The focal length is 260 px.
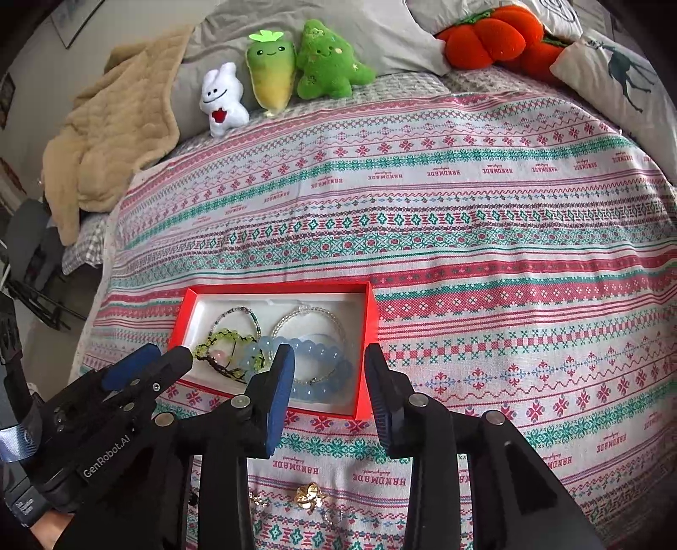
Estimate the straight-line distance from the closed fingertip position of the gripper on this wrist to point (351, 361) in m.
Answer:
0.051

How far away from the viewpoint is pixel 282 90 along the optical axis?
0.456 m

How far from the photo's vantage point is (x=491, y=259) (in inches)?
8.17

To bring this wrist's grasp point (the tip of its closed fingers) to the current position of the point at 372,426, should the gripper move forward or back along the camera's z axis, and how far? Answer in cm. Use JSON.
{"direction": "forward", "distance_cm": 5.3}

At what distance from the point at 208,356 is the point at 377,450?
0.520 feet

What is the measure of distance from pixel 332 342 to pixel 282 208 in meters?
0.202

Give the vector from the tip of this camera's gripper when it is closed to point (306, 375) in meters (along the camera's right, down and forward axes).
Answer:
(-0.020, 0.029, 0.055)

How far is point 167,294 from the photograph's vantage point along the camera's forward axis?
314 millimetres

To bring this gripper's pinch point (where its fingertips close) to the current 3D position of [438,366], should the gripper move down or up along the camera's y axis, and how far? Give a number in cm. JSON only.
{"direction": "down", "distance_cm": 2.8}

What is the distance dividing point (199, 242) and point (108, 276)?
0.470m

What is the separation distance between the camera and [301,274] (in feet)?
0.865

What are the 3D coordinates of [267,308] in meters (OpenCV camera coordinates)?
(-0.055, 0.019, 0.219)

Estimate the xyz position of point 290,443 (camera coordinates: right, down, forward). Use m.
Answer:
(-0.035, 0.131, 0.187)

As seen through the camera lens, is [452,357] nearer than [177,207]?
Yes

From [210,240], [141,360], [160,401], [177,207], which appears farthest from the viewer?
[177,207]

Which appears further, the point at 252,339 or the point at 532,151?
the point at 532,151

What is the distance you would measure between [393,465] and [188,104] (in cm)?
86.1

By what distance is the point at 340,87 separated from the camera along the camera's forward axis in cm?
44.0

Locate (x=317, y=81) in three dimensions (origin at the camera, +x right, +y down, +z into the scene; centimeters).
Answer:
(-3.0, -43.7, 43.0)

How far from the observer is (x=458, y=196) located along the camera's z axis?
26.0cm

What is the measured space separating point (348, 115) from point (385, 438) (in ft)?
1.343

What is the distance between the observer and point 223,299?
235mm

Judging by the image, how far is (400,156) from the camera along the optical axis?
0.297m

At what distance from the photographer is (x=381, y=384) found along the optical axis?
8.6 centimetres

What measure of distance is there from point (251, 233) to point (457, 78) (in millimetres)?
640

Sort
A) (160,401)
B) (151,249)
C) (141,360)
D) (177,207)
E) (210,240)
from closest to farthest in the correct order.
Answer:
(141,360) < (160,401) < (210,240) < (151,249) < (177,207)

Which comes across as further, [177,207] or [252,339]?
[177,207]
